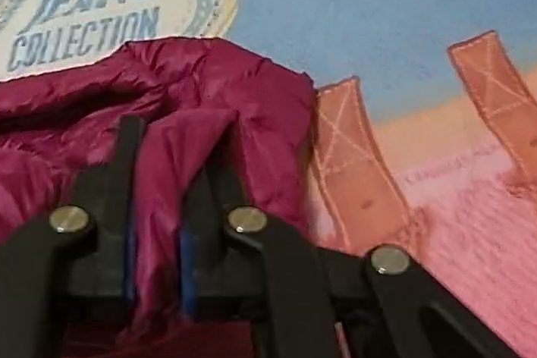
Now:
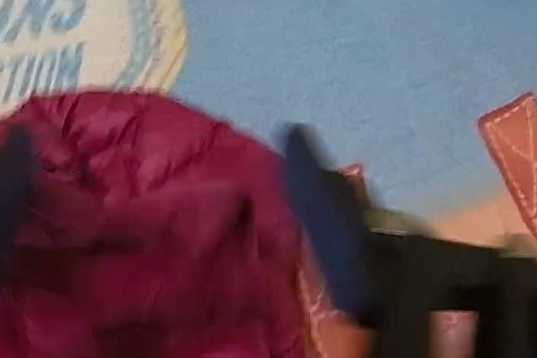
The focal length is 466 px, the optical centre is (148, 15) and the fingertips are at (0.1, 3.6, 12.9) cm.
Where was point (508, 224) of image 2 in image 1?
[466, 117]
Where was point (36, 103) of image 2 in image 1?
[129, 49]
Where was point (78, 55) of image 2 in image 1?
[155, 15]
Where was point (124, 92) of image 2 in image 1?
[194, 38]
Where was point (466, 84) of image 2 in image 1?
[442, 25]
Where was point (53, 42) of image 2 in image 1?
[135, 7]
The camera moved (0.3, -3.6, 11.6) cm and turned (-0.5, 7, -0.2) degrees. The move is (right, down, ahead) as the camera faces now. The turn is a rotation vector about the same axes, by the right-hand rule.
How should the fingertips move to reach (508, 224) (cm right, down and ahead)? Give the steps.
Same point in image 1: (466, 117)
Lens distortion: too large to triangulate
Depth by eye ~ 15.7 cm
Right of the camera ~ 17.4 cm
Down from the camera ~ 10.1 cm
Offset = (right, down, depth) - fingertips = (17.4, 10.1, 15.7) - (0.1, 3.6, 12.9) = (17.3, 6.5, 2.8) cm
Between the fingers? no
